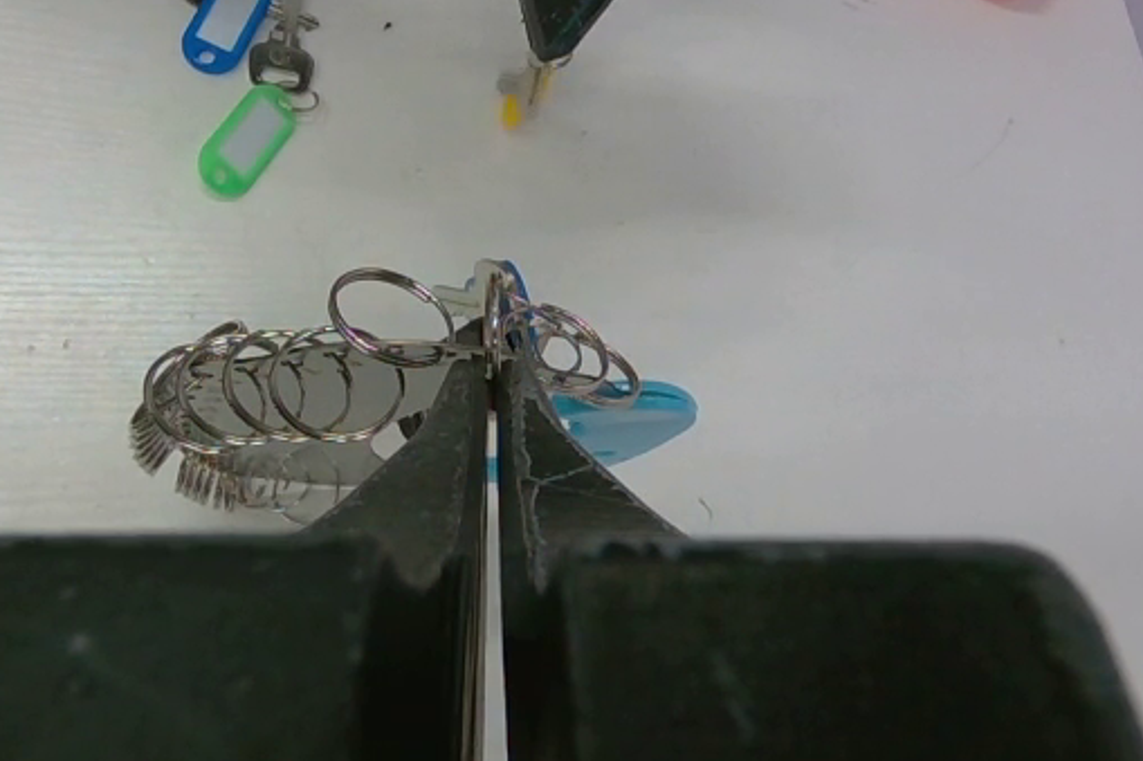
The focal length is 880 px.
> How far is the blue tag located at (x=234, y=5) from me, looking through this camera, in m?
Around 0.34 m.
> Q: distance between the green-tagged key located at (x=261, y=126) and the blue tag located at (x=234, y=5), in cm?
Around 5 cm.
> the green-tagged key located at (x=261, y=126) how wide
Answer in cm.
Around 2 cm.
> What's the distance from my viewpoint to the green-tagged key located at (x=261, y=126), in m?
Around 0.33 m.
